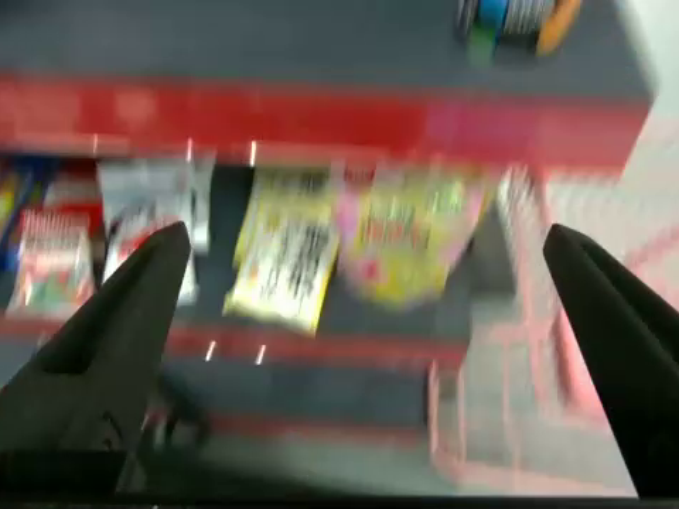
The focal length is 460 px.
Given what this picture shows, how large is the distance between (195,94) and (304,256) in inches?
15.75

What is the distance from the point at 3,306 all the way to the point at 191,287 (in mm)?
266

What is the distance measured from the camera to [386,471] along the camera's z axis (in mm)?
962

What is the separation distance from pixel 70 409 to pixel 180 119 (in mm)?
230

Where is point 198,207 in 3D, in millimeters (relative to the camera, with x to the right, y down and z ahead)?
(-208, -69, 684)

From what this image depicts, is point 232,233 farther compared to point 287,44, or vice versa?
point 232,233

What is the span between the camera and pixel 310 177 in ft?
2.341

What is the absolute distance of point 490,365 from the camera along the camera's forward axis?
1028 millimetres

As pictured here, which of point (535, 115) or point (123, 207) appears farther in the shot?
point (123, 207)

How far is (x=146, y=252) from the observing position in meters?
0.105

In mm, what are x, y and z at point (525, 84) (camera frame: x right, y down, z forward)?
(100, -92, 258)

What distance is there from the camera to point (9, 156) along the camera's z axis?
726 millimetres

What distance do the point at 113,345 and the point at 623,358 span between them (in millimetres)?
95

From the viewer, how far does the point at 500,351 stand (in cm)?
104.7

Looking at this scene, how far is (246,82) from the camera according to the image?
0.854 feet

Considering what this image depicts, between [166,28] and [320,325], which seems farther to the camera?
[320,325]

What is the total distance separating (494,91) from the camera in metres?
0.255
